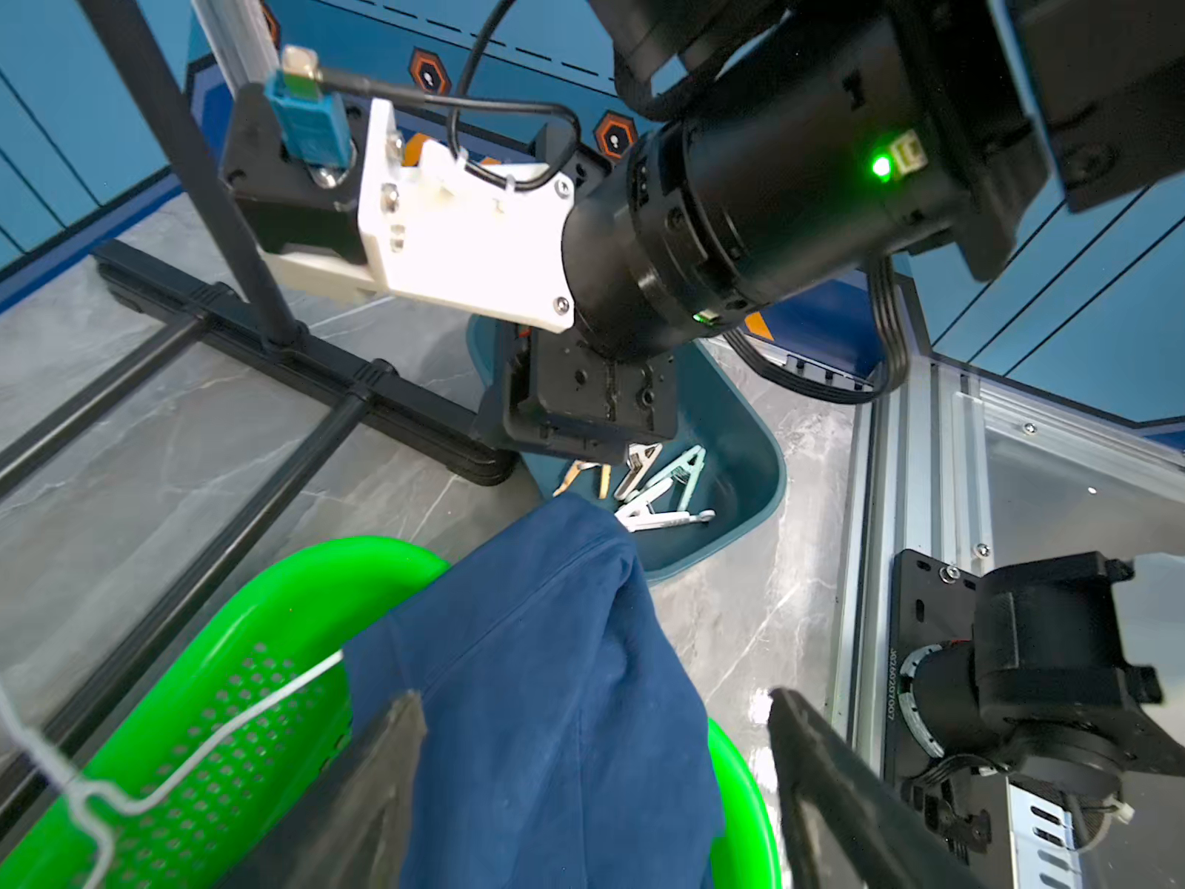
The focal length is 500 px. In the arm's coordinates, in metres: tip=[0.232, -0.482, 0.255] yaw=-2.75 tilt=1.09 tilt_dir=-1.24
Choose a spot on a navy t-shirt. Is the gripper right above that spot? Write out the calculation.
Navy t-shirt: at (541, 693)
Where the gripper would land: (561, 771)
Error right in the picture ≈ -0.010 m
Error up in the picture ≈ 0.027 m
Picture right, in the arm's axes = (cos(yaw), sin(yaw)) = (cos(-2.75), sin(-2.75)) = (-0.924, -0.382)
Picture up, in the arm's axes = (-sin(yaw), cos(yaw)) = (0.382, -0.924)
Move = error right × picture right + error up × picture up = -0.010 × (-0.924, -0.382) + 0.027 × (0.382, -0.924) = (0.020, -0.021) m
Target = tip + move = (0.232, -0.482) + (0.020, -0.021) = (0.252, -0.503) m
Distance to move = √(0.020² + (-0.021)²) = 0.029 m
Lined up (within 0.02 m)? 0.029 ≥ 0.02, so no
